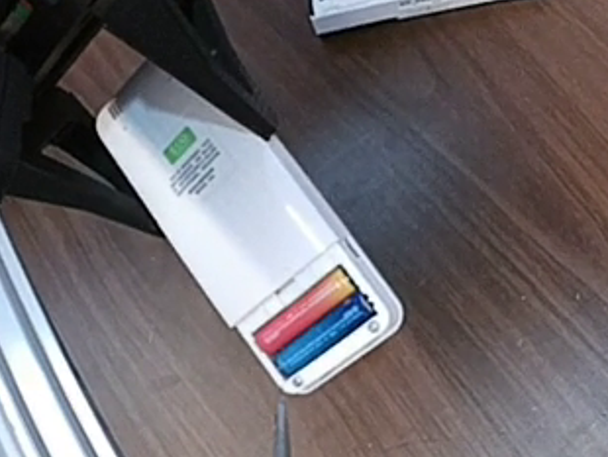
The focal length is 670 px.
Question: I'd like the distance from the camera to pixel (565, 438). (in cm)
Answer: In this image, the depth of pixel (565, 438) is roughly 30.1 centimetres.

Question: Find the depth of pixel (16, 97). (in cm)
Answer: The range from the camera to pixel (16, 97) is 15.6 centimetres.

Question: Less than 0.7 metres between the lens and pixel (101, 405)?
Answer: yep

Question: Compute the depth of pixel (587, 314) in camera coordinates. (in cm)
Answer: Along the camera's viewing axis, pixel (587, 314) is 31.8 centimetres out.

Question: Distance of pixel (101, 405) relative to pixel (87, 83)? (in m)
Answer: Straight-line distance, pixel (87, 83) to pixel (101, 405): 0.227 metres.

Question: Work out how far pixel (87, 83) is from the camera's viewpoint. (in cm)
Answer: The depth of pixel (87, 83) is 45.3 centimetres.

